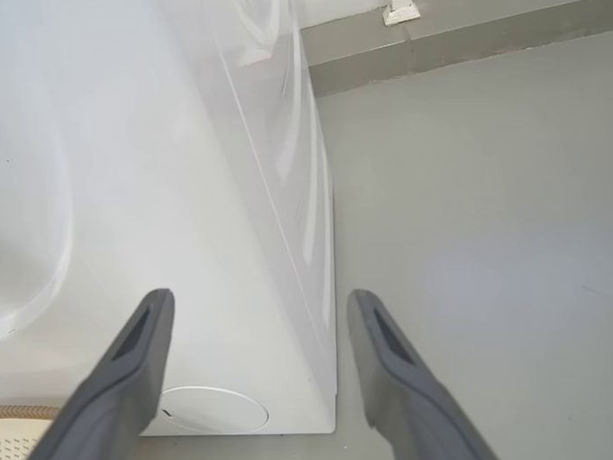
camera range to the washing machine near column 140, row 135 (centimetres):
18
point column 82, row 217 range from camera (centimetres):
21
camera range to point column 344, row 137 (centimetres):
75
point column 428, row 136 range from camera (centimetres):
70
